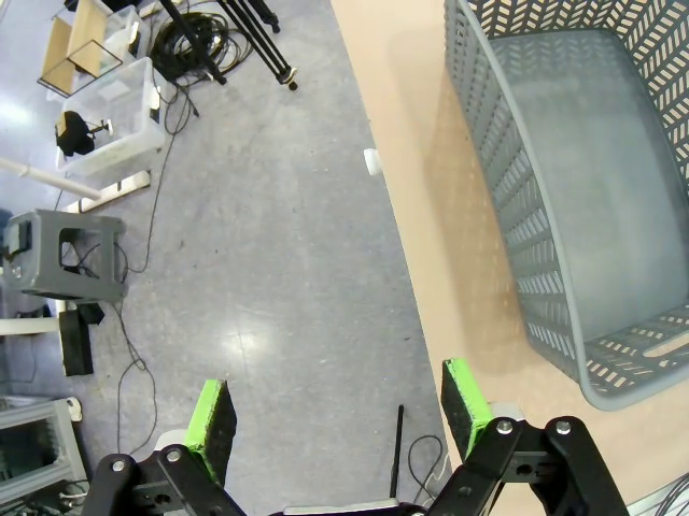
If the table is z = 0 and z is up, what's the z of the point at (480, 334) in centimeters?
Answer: 0.0
